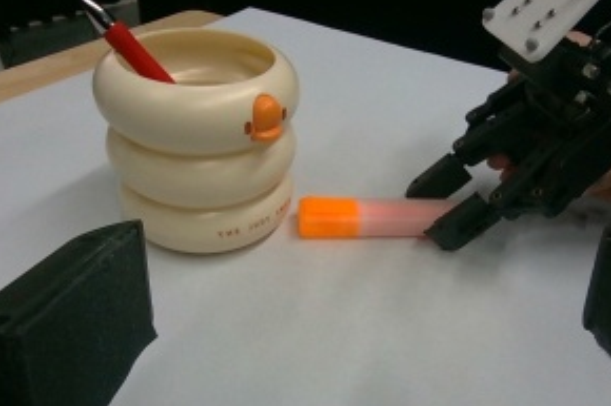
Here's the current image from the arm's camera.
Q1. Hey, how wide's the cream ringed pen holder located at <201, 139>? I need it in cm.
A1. Maybe 9.7 cm.

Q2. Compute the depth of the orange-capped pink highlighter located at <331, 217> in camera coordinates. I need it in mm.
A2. I'd say 276 mm.

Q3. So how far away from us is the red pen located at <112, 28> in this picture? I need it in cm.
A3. Roughly 21.7 cm from the viewpoint.

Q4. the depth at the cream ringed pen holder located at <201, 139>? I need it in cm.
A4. That's 20.8 cm.

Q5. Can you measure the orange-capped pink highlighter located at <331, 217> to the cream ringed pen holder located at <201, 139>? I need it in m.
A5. Looks like 0.098 m.

